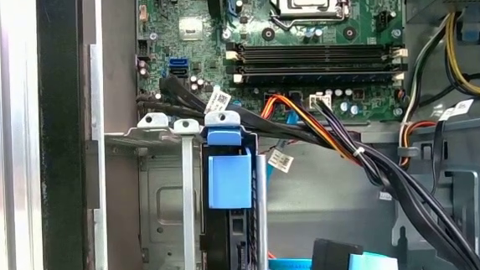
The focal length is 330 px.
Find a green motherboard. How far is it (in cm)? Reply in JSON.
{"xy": [176, 26], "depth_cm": 30.2}
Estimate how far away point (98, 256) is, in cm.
15.3
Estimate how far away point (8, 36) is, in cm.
32.0
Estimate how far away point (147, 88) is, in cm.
30.2
